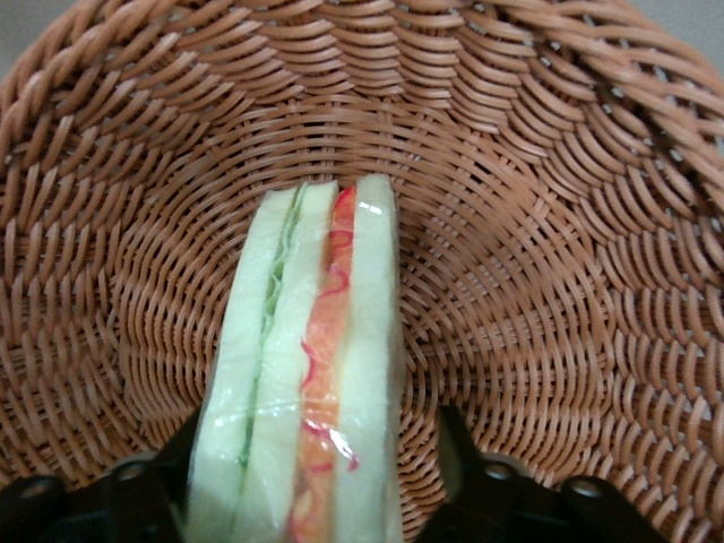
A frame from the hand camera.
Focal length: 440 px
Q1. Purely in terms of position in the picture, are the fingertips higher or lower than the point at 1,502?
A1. higher

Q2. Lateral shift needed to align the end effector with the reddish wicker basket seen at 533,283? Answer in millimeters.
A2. 75 millimeters right

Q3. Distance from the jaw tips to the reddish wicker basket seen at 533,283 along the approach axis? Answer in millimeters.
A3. 8 millimeters

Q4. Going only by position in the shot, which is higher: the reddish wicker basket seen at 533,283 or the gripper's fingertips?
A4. the reddish wicker basket seen at 533,283

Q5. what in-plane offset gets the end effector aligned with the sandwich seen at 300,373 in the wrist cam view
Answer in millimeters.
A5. 4 millimeters left; 37 millimeters up

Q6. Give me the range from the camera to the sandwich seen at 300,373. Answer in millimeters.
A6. 110 millimeters

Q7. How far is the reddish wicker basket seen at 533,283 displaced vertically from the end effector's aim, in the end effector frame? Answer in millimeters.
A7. 49 millimeters up

